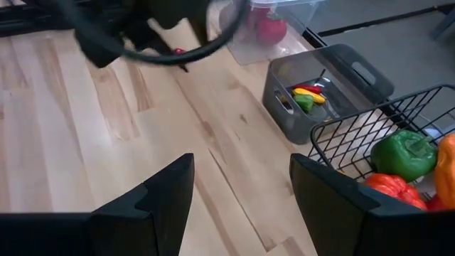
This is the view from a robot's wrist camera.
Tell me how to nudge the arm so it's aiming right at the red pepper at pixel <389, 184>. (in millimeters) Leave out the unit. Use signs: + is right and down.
(+209, +126)
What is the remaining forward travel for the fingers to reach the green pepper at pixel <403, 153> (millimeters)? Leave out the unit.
198
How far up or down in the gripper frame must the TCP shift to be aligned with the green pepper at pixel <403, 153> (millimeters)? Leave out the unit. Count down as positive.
+95
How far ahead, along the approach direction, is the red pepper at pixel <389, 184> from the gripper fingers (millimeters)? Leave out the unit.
166
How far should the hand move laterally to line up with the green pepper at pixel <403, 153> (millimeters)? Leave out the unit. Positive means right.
+243
